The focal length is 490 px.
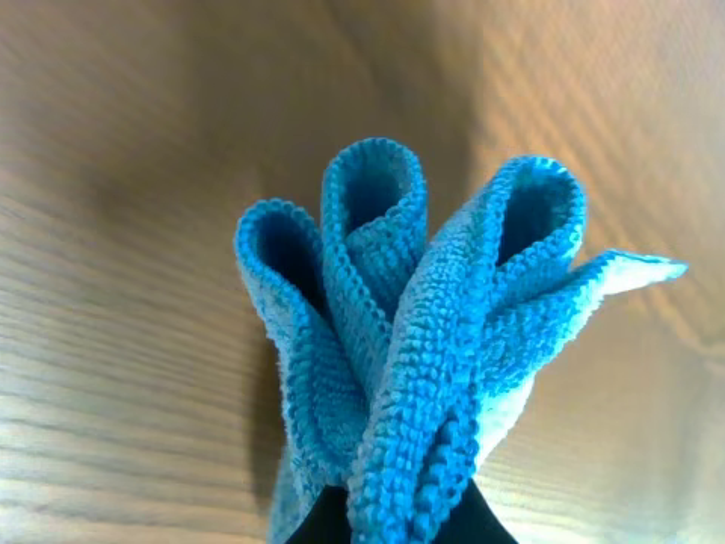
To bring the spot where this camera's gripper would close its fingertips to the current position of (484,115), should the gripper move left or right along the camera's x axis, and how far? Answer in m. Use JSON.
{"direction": "right", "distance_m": 0.047}

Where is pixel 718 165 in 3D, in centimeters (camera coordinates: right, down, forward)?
(26.9, -8.1, 35.2)

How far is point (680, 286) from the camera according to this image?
0.361 meters

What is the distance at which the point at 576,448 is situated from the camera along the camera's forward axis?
1.055 ft

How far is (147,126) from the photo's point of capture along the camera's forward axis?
5.39 inches

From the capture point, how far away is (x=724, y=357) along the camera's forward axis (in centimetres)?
45.9

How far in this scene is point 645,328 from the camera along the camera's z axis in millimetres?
343

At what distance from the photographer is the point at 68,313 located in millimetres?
137

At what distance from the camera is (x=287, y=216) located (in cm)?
12.5

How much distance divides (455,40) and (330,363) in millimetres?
146

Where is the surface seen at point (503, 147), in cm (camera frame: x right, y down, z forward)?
(6.4, -5.6, 21.7)

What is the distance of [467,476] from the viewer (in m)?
0.070

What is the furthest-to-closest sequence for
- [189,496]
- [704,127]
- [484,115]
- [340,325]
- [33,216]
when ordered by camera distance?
[704,127] > [484,115] > [189,496] > [33,216] > [340,325]

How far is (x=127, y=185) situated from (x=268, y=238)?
44mm

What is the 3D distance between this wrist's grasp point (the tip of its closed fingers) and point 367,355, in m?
0.018

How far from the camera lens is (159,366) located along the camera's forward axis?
0.505ft

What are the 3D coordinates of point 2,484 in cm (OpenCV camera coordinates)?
(-9.7, 5.7, 13.7)

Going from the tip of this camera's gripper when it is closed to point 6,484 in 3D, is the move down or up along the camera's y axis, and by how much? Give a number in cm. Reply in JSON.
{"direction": "down", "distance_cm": 2.4}

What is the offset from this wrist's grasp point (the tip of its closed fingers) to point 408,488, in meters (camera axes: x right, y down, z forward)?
(0.002, -0.005, -0.029)

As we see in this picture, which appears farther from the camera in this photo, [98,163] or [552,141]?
[552,141]

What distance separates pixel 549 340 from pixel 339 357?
0.142 feet

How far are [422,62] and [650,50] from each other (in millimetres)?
170

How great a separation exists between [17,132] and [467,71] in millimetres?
153

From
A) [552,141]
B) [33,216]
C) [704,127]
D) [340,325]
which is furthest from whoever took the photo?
[704,127]

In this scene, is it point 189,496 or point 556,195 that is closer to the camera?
point 556,195

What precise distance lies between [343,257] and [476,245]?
2.9cm

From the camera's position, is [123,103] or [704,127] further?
[704,127]
